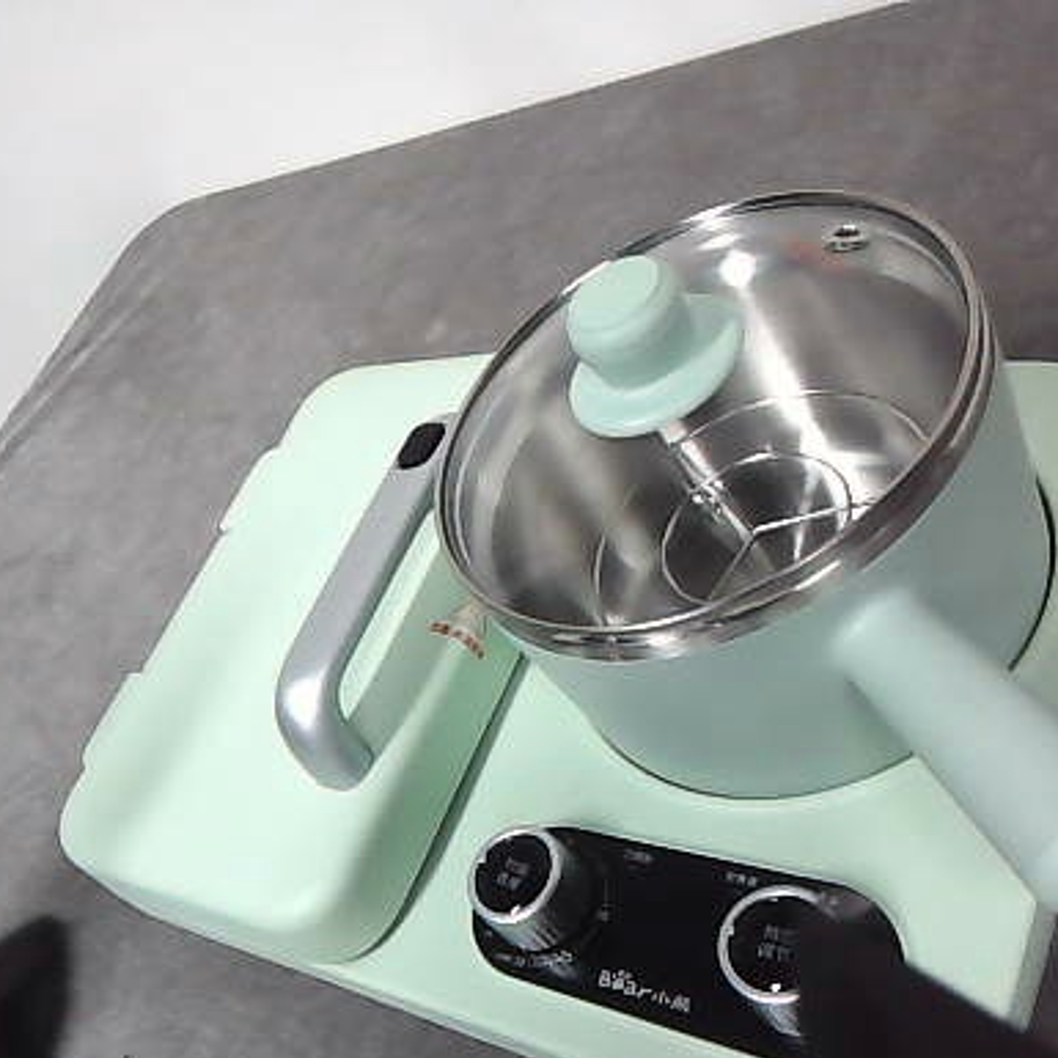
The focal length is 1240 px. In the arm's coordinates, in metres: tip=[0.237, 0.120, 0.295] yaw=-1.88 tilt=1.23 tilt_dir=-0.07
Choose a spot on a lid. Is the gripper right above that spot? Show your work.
Lid: at (715, 424)
Where the gripper would land: below the picture
Offset right in the picture ≈ 0.017 m
Offset up in the picture ≈ 0.220 m
Picture right, in the arm's axes = (cos(yaw), sin(yaw)) = (cos(-1.88), sin(-1.88)) = (-0.304, -0.953)
Picture up, in the arm's axes = (-sin(yaw), cos(yaw)) = (0.953, -0.304)
Move = offset right × picture right + offset up × picture up = 0.017 × (-0.304, -0.953) + 0.220 × (0.953, -0.304) = (0.204, -0.083) m
Target = tip + move = (0.237, 0.120) + (0.204, -0.083) = (0.441, 0.037) m
Length of the move = √(0.204² + (-0.083)²) = 0.220 m
Lined up (within 0.02 m)? 0.220 ≥ 0.02, so no
